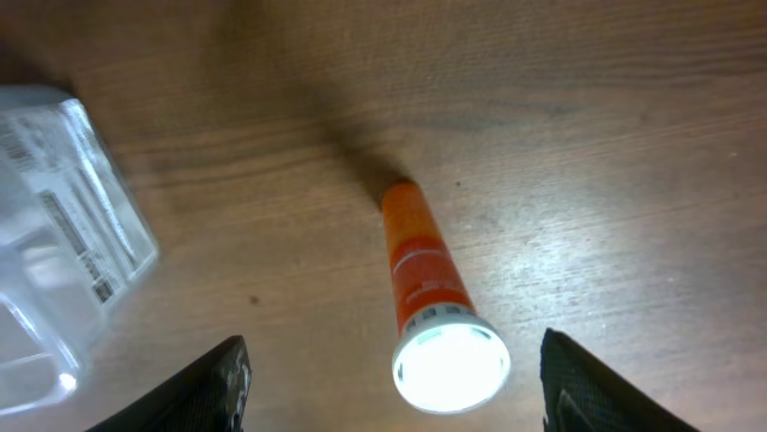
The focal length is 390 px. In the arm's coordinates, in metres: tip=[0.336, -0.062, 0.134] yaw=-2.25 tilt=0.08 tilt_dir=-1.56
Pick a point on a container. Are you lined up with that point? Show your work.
Container: pixel (60, 240)
Spot straight below the gripper: (365, 182)
Gap right in the image ≈ -0.132 m
Gap up in the image ≈ -0.004 m
Image right, in the arm's axes = (cos(yaw), sin(yaw)) = (cos(-2.25), sin(-2.25)) = (-0.628, -0.778)
Image up, in the arm's axes = (-sin(yaw), cos(yaw)) = (0.778, -0.628)
Move = gap right × image right + gap up × image up = -0.132 × (-0.628, -0.778) + (-0.004) × (0.778, -0.628) = (0.080, 0.105) m
Goal = tip + move = (0.336, -0.062) + (0.080, 0.105) = (0.416, 0.043) m
Length of the move = √(0.080² + 0.105²) = 0.132 m
Lined up (within 0.02 m)? 0.132 ≥ 0.02, so no
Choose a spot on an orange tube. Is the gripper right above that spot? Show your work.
Orange tube: pixel (418, 264)
Spot straight below the gripper: (365, 182)
Gap right in the image ≈ 0.017 m
Gap up in the image ≈ -0.004 m
Image right, in the arm's axes = (cos(yaw), sin(yaw)) = (cos(-2.25), sin(-2.25)) = (-0.628, -0.778)
Image up, in the arm's axes = (-sin(yaw), cos(yaw)) = (0.778, -0.628)
Move = gap right × image right + gap up × image up = 0.017 × (-0.628, -0.778) + (-0.004) × (0.778, -0.628) = (-0.014, -0.011) m
Goal = tip + move = (0.336, -0.062) + (-0.014, -0.011) = (0.322, -0.073) m
Length of the move = √((-0.014)² + (-0.011)²) = 0.018 m
Lined up (within 0.02 m)? 0.018 < 0.02, so yes
